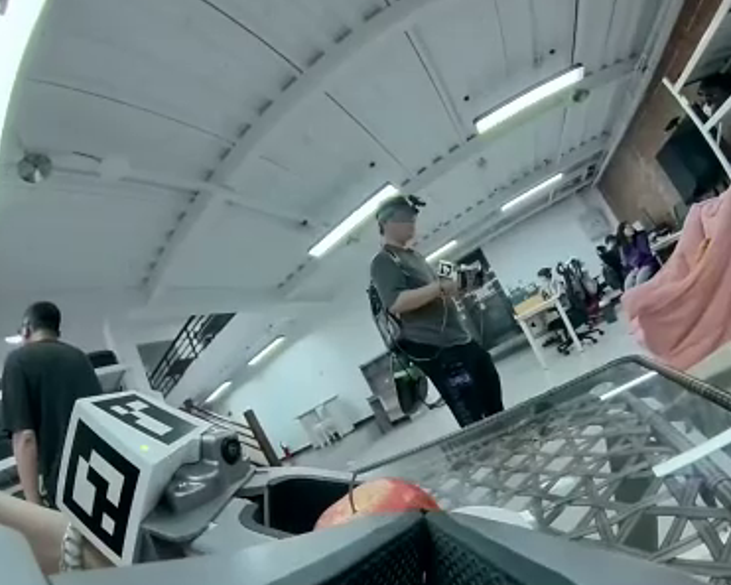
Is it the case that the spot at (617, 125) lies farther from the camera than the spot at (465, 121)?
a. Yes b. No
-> a
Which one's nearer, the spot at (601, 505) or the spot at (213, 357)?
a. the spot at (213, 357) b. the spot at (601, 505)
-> b
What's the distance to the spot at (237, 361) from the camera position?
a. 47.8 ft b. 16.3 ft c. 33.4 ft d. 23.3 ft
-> b
